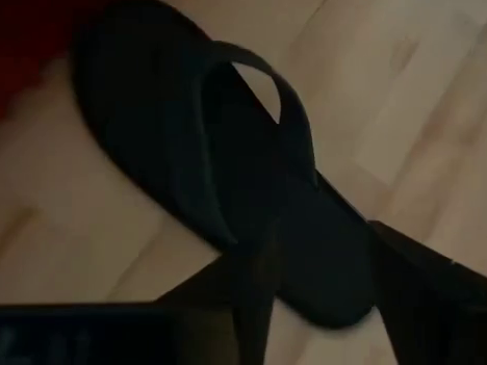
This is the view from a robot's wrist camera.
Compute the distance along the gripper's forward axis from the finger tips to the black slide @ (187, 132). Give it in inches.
~5.5 inches
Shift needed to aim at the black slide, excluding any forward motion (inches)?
Left: 3.3 inches / up: 0.2 inches
